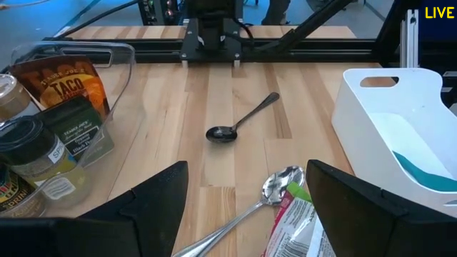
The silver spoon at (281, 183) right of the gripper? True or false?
True
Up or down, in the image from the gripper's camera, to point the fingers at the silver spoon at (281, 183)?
The gripper should go down.
